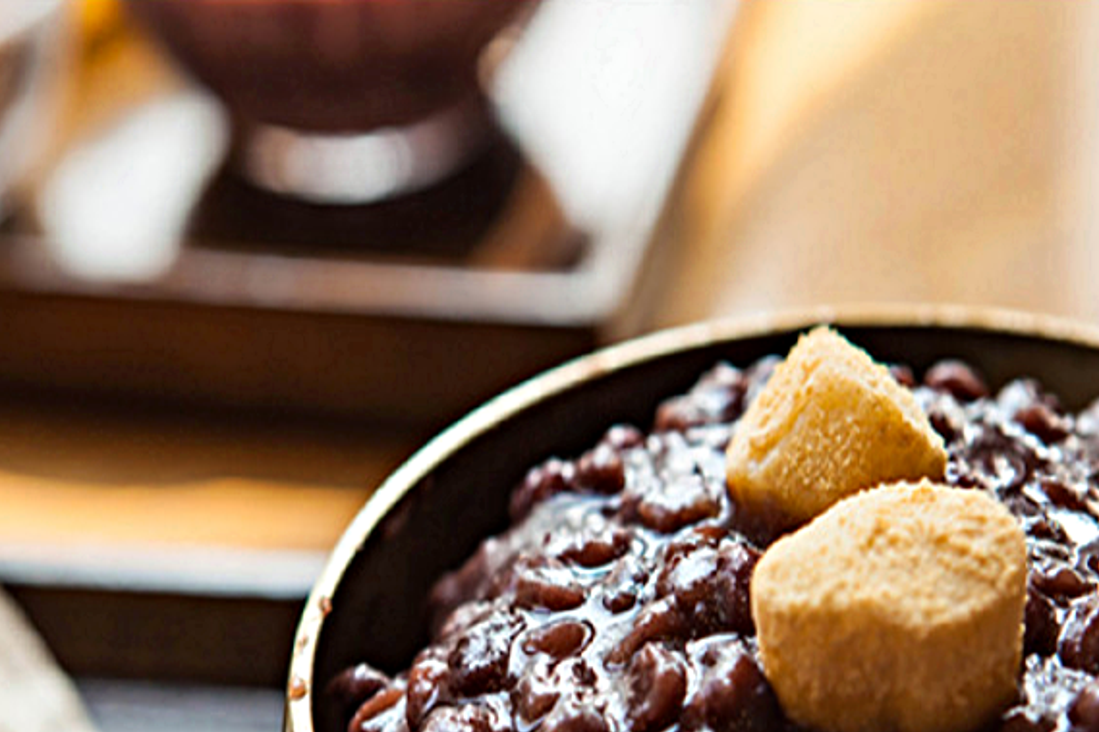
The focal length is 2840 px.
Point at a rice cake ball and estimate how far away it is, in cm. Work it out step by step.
Location: (895, 613)
Edge pixels: (765, 671), (1024, 555)
Size in the image = √((1024 − 765)² + (671 − 555)²) = 284 px
True size ≈ 2.9 cm
Distance from the camera = focal length × true size ÷ size in the image = 2840 × 2.9 ÷ 284 = 29.0 cm
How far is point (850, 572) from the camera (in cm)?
29.2
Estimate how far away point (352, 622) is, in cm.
34.3
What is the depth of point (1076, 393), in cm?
36.6
